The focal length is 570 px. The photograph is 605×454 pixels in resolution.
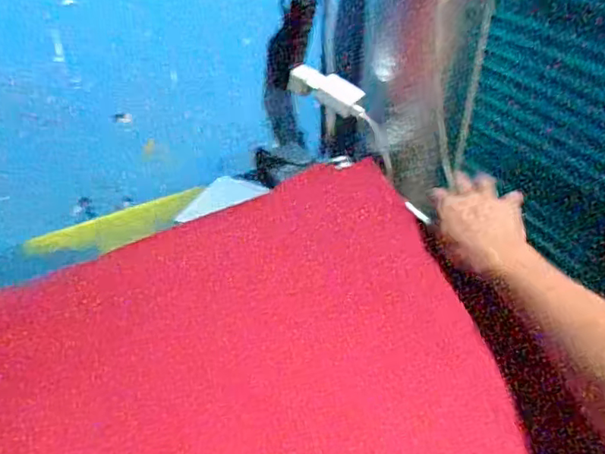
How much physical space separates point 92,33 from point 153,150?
18.3 cm

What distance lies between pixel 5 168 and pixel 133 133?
0.172 metres

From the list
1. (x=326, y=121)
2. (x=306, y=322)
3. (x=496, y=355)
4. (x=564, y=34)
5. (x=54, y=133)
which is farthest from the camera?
(x=326, y=121)

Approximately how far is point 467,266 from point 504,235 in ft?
0.157

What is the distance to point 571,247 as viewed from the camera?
3.012ft

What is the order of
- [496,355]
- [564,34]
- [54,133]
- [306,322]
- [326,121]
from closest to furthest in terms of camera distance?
[496,355], [306,322], [54,133], [564,34], [326,121]

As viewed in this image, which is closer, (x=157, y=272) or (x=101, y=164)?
(x=157, y=272)

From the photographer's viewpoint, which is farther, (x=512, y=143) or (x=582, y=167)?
(x=512, y=143)

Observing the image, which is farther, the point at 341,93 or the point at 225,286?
the point at 341,93

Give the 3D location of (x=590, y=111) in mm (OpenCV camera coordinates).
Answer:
(416, -166, 822)

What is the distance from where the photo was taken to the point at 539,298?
48.1 cm

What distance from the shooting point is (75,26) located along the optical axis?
691 mm

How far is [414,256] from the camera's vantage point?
638 millimetres

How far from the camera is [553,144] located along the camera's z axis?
0.891 metres

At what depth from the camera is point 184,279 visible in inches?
25.74

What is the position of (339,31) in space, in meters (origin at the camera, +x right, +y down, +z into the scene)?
(0.057, -0.298, 0.862)

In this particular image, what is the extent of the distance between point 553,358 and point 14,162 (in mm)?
677

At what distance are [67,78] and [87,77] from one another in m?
0.026

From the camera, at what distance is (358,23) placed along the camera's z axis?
85.1cm

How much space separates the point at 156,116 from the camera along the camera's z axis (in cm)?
80.1

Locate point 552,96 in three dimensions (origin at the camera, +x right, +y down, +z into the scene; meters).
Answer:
(0.384, -0.200, 0.876)

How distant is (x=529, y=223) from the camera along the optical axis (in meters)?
0.976

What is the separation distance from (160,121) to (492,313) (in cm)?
52.3
